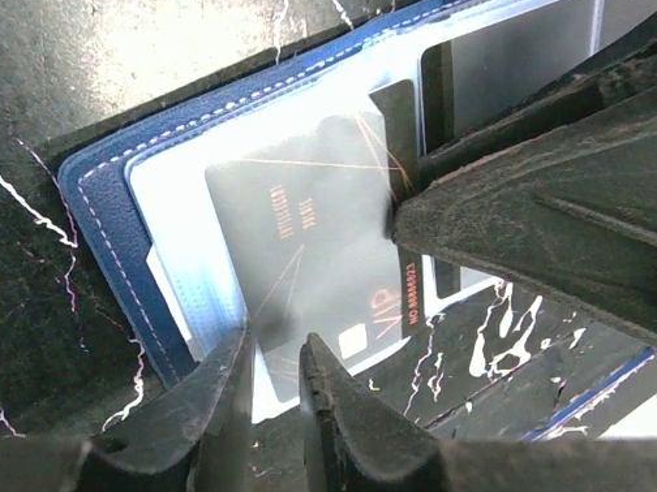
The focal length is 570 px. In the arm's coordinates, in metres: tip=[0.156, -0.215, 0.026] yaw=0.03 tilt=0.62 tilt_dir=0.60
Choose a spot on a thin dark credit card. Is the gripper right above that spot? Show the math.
Thin dark credit card: at (305, 197)
Going straight down, the gripper lands at: (267, 329)
Gap right in the image ≈ 0.012 m
Gap up in the image ≈ 0.037 m
Image right, in the arm's axes = (cos(yaw), sin(yaw)) = (cos(0.03), sin(0.03)) = (1.000, 0.030)
Image up, in the arm's axes = (-sin(yaw), cos(yaw)) = (-0.030, 1.000)
Move = gap right * image right + gap up * image up = 0.012 * (1.000, 0.030) + 0.037 * (-0.030, 1.000) = (0.011, 0.037) m
Goal = tip + move = (0.156, -0.215) + (0.011, 0.037) = (0.167, -0.178) m
Length of the move = sqrt(0.011^2 + 0.037^2) = 0.039 m
Lined up (within 0.02 m)? 0.039 >= 0.02, so no
